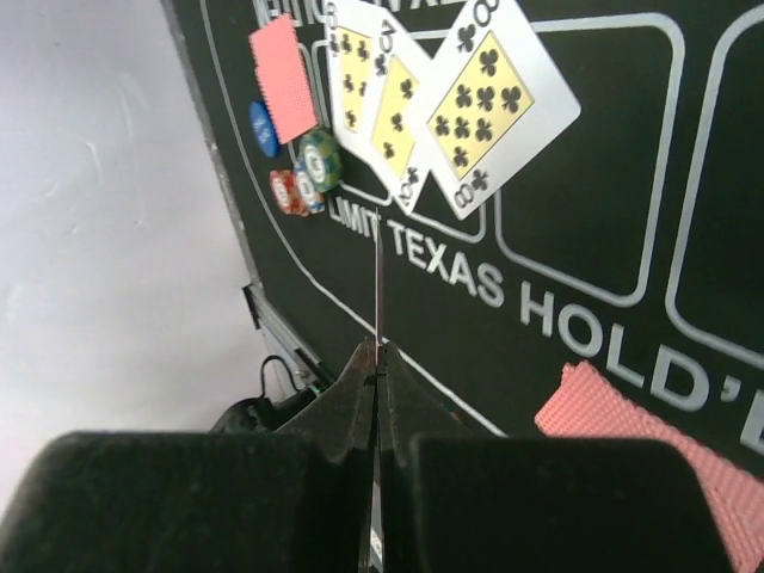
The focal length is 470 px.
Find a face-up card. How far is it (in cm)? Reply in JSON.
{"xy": [497, 102], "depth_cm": 18.3}
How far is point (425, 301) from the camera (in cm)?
29.7
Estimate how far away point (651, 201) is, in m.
0.146
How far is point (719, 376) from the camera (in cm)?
15.0
